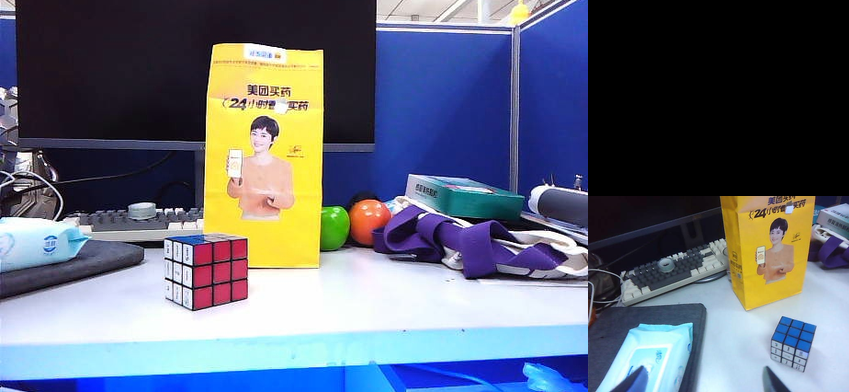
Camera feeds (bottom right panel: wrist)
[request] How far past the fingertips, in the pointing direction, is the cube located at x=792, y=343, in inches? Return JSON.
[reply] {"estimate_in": 6.0}
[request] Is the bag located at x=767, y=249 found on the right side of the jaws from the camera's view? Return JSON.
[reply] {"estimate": true}
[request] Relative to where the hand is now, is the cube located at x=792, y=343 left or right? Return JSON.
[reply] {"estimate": "right"}
